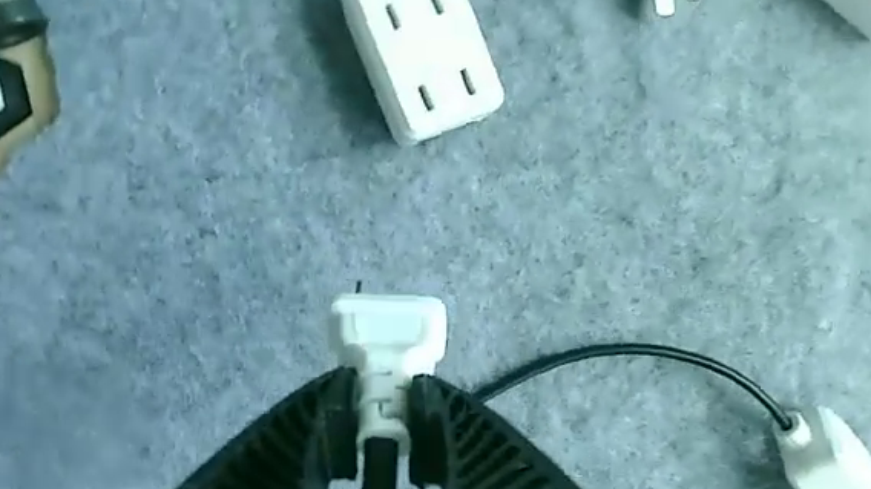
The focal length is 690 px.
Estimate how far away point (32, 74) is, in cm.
17.4
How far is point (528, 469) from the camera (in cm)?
10.1
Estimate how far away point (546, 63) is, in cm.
20.4
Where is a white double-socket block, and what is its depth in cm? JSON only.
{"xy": [420, 34], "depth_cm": 17.6}
